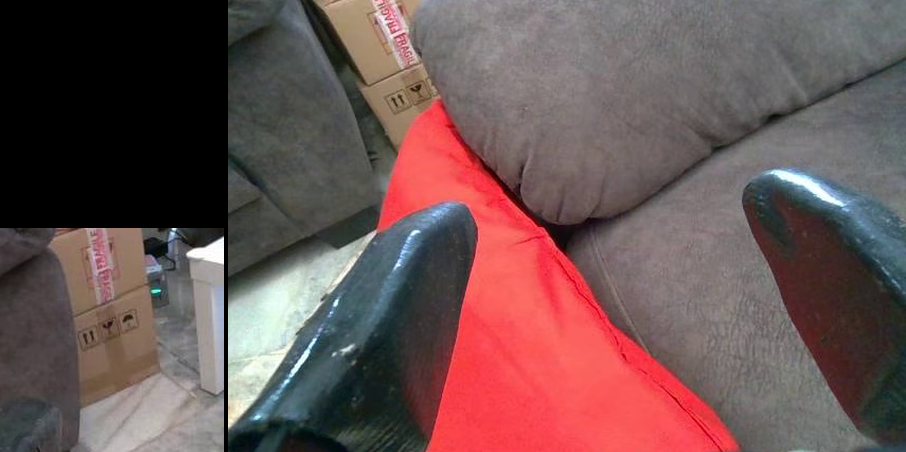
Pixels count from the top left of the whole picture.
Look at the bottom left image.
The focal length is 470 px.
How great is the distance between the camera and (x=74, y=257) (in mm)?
968

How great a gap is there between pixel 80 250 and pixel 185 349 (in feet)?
1.429

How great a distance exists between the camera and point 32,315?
29.41 inches

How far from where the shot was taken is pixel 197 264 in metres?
0.929

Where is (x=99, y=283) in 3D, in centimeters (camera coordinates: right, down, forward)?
(-2.6, -12.1, 101.8)

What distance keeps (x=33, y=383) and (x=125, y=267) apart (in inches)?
14.75

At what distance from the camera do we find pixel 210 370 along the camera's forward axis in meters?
1.043

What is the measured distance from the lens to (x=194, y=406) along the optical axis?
3.463ft

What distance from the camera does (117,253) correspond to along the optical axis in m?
1.018

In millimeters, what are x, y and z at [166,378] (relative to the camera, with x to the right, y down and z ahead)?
(136, 96, 1164)

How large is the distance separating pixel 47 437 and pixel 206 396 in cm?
102.8

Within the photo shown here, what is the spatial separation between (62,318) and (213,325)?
0.353 meters

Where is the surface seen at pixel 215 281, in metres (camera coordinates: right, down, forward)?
(0.201, -0.114, 0.912)

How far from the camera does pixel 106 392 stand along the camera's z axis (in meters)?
1.130

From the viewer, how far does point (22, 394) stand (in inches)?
31.07

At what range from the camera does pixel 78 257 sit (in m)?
0.971

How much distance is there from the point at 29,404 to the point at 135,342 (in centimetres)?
102.8
